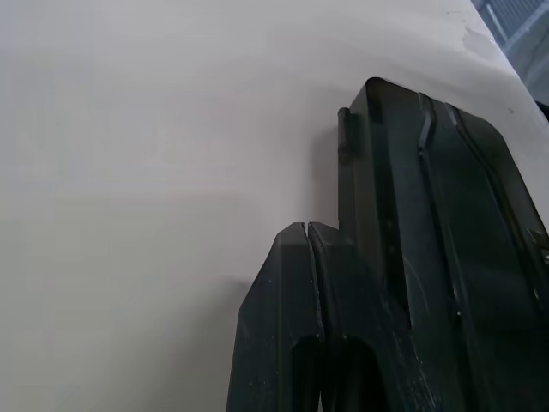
How far from the camera would you say the surface at 402,112 is?
A) 6.0 in
B) 8.9 in
=> A
Could you estimate how far the surface at 494,63 is from the camera?
A) 2.1 in
B) 6.6 in
C) 11.9 in
D) 3.7 in
=> C
Does the surface at 348,216 sit beyond the 1.9 in mark from the camera?
A) Yes
B) No
=> A
Determine whether the surface at 369,242 is positioned at a distance of less than 8 in from the camera.
A) No
B) Yes
=> B
Is the surface at 399,235 nearer the camera than the surface at 411,177 is?
A) No
B) Yes
=> B
Say the depth of the surface at 312,306.
A) 2.4 in
B) 1.3 in
=> A
